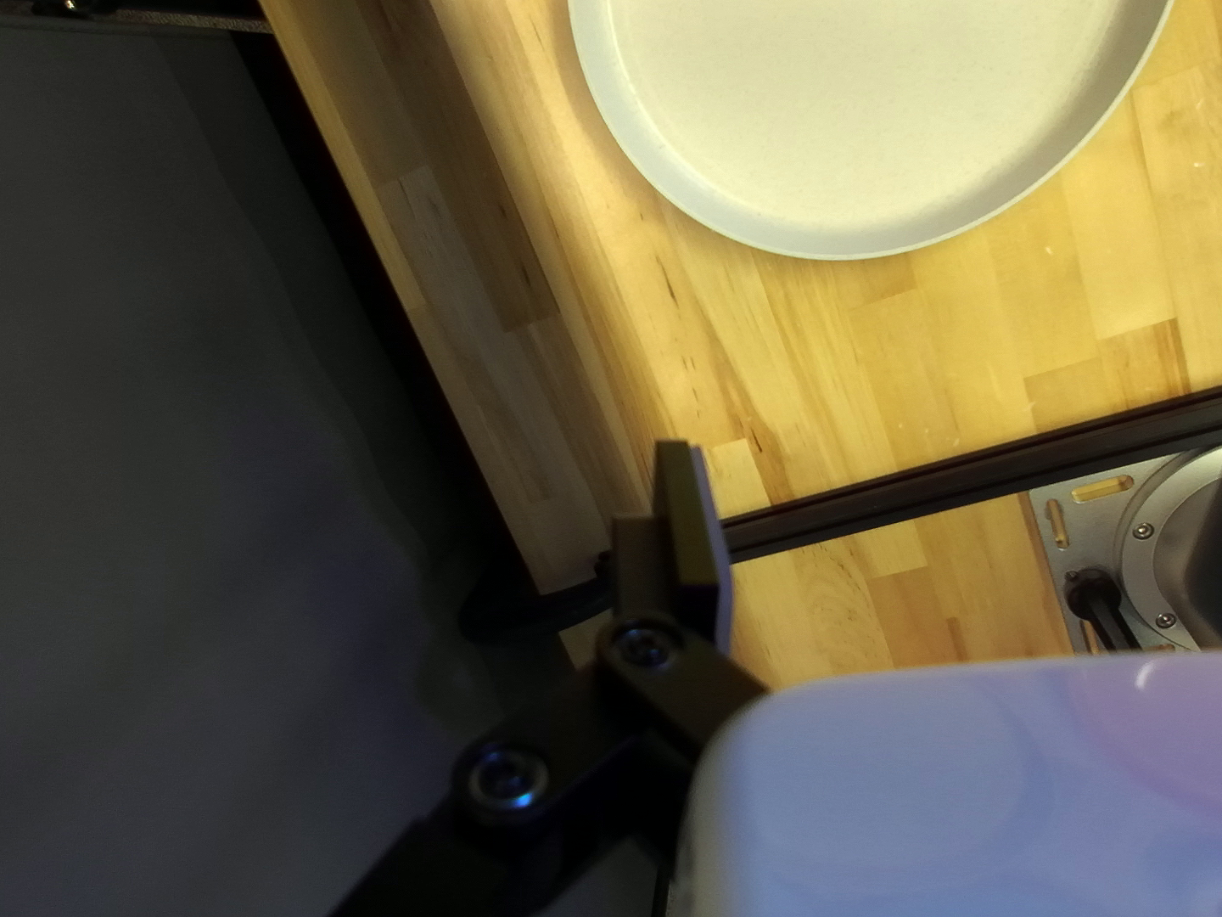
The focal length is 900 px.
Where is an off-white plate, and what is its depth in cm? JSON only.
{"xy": [842, 126], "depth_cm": 41.7}
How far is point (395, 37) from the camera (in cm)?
44.5
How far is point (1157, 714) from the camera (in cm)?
7.3
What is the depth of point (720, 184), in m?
0.439
